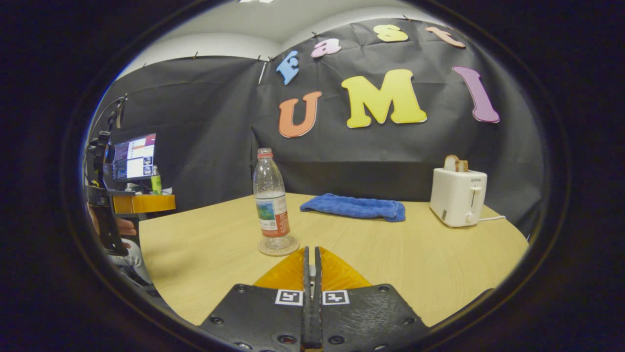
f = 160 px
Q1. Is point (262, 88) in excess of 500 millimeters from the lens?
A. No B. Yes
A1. B. Yes

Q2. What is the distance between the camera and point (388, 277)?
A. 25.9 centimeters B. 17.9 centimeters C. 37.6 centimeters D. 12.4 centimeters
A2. B. 17.9 centimeters

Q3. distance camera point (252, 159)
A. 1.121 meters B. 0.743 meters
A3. A. 1.121 meters

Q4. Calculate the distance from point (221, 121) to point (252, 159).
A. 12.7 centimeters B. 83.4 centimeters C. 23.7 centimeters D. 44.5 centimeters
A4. D. 44.5 centimeters

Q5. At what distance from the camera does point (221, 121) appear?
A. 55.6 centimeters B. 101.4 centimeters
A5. B. 101.4 centimeters

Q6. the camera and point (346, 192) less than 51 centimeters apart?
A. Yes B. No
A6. B. No

